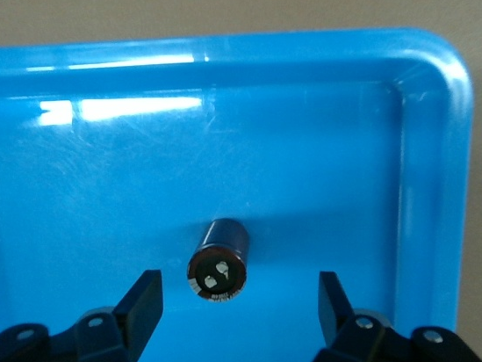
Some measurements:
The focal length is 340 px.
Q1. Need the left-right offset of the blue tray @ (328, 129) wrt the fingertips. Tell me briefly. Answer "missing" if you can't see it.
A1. Looks like 50 millimetres to the right.

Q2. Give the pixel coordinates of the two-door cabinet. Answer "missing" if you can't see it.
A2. missing

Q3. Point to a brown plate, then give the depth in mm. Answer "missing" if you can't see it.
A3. missing

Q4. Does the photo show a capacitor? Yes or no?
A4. Yes.

